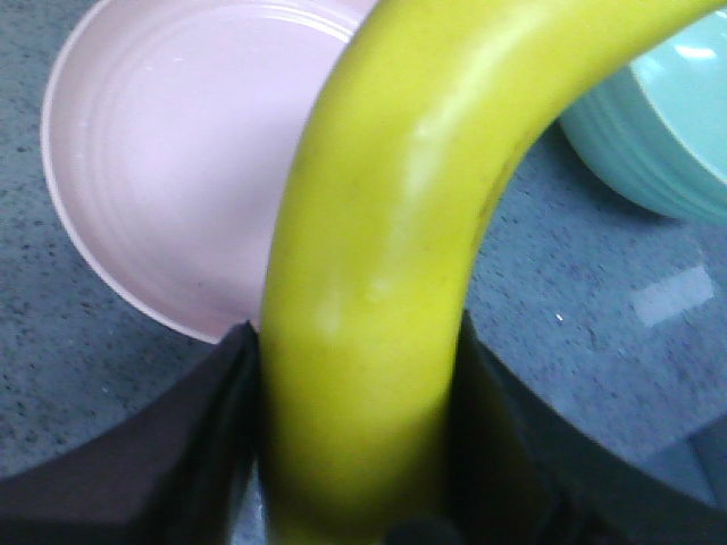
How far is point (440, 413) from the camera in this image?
104mm

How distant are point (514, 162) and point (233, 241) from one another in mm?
180

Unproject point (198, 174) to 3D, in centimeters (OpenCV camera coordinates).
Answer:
(-7.8, -3.4, 26.1)

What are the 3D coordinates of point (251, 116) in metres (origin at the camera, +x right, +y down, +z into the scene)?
(-0.056, -0.065, 0.277)

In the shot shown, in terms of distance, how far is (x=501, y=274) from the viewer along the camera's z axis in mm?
301

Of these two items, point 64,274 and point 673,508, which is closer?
point 673,508

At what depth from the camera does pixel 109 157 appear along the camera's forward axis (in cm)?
24.6

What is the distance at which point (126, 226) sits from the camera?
0.238 metres

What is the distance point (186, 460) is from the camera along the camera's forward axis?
0.074 metres

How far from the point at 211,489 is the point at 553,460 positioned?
0.050 metres

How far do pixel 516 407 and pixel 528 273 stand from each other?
0.228 meters

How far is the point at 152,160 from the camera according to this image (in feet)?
0.839

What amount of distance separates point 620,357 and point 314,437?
26.1 cm

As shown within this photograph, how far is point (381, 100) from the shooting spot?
0.295ft

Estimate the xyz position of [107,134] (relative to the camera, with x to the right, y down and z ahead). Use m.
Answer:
(-0.114, -0.050, 0.249)

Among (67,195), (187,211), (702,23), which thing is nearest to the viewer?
(67,195)

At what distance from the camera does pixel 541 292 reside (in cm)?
30.5

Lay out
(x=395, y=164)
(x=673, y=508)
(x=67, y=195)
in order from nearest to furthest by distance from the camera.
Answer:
(x=673, y=508) → (x=395, y=164) → (x=67, y=195)

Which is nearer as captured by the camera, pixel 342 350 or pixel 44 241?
pixel 342 350

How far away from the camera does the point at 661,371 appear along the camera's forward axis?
316 millimetres

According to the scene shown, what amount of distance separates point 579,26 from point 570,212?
248 millimetres

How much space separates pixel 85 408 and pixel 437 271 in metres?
0.190

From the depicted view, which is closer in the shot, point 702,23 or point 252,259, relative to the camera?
point 252,259
